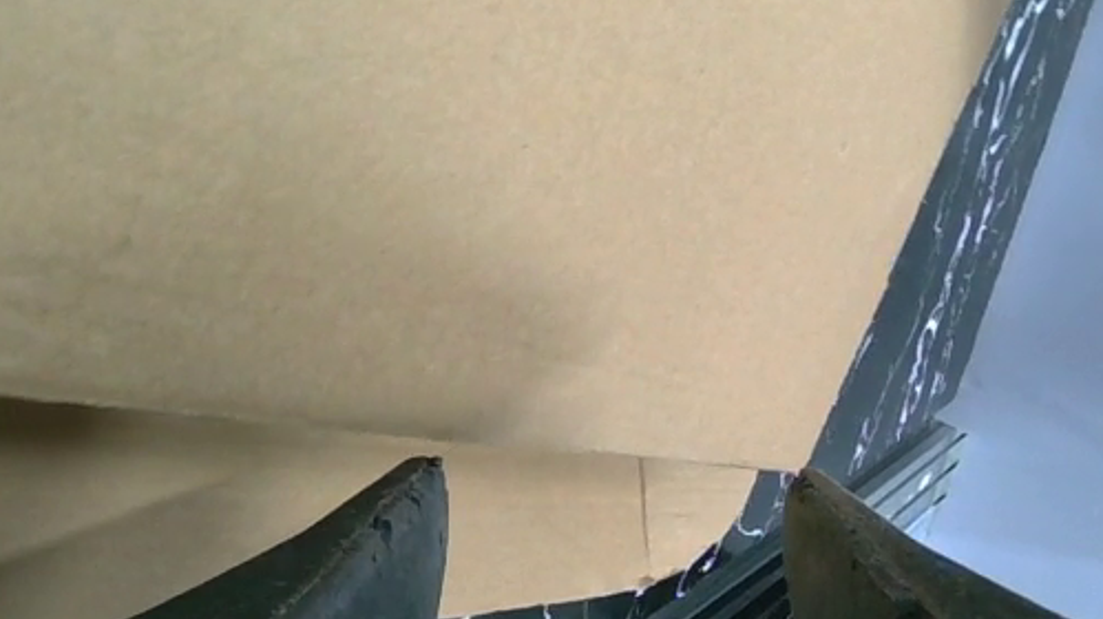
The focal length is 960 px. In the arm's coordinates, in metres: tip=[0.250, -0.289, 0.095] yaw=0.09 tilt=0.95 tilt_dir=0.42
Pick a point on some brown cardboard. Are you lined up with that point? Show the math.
Brown cardboard: pixel (372, 131)
Going straight down, the gripper lands at: (522, 440)
Error right in the image ≈ -0.022 m
Error up in the image ≈ 0.060 m
Image right, in the arm's axes = (cos(yaw), sin(yaw)) = (cos(0.09), sin(0.09)) = (0.996, 0.090)
Image up, in the arm's axes = (-sin(yaw), cos(yaw)) = (-0.090, 0.996)
Move = error right * image right + error up * image up = -0.022 * (0.996, 0.090) + 0.060 * (-0.090, 0.996) = (-0.027, 0.058) m
Target = tip + move = (0.250, -0.289) + (-0.027, 0.058) = (0.223, -0.231) m
Distance to move = sqrt((-0.027)^2 + 0.058^2) = 0.064 m
Lined up (within 0.02 m)? 0.064 >= 0.02, so no
